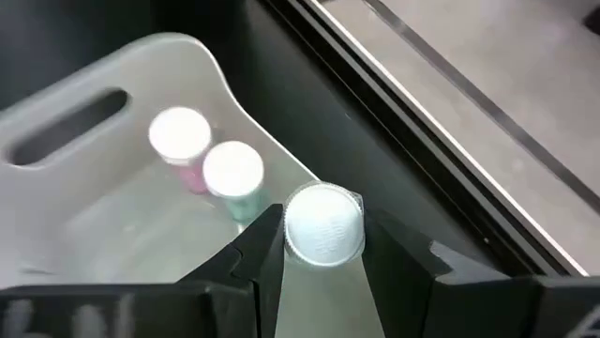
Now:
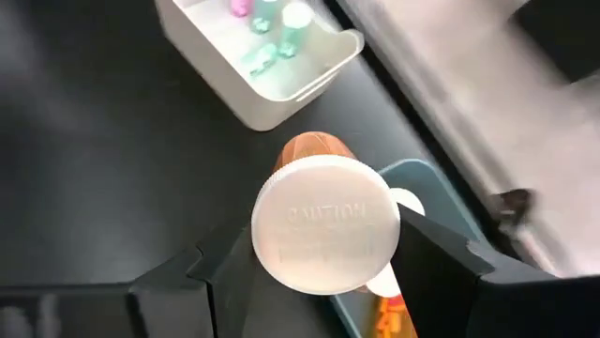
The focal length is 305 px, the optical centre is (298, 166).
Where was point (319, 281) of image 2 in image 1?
moved
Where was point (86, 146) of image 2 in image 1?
out of view
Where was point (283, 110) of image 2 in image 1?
out of view
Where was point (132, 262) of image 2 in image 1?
out of view
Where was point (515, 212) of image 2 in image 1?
out of view
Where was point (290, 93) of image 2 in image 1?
out of view
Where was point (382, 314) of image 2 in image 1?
out of view
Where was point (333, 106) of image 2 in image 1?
out of view
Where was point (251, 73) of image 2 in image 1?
hidden
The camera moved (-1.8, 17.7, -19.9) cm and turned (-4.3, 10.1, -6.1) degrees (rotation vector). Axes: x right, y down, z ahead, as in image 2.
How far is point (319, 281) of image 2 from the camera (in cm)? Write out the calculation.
Same point in image 1: it moved, so can't triangulate
Depth ≈ 9.6 cm
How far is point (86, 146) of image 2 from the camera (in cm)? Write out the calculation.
Same point in image 1: out of view, so can't triangulate
Depth ≈ 28.3 cm
